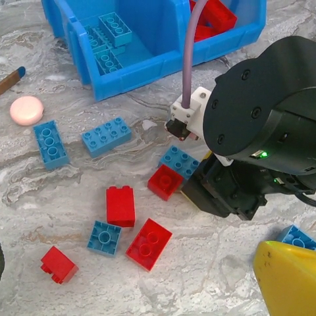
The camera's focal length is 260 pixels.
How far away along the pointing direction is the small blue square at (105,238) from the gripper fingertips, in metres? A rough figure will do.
0.16 metres in the pointing direction.
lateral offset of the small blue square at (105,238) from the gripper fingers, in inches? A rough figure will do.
1 inch to the left, approximately.
